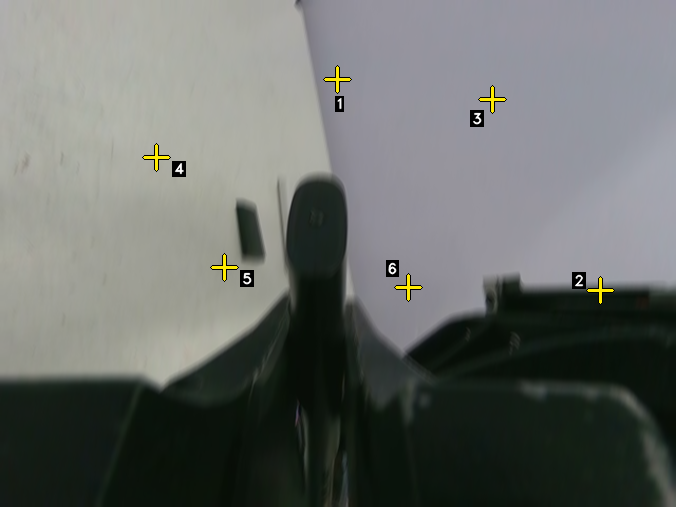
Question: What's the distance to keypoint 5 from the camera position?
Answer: around 16.2 in

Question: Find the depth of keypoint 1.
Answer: around 33.9 in

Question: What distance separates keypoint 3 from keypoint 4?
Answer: around 25.8 in

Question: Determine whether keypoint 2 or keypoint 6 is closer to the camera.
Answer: keypoint 2

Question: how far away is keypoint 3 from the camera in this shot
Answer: around 30.5 in

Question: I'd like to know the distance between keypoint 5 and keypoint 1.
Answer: around 23.6 in

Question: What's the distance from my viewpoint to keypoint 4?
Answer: around 13.5 in

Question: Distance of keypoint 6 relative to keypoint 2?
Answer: around 26.3 in

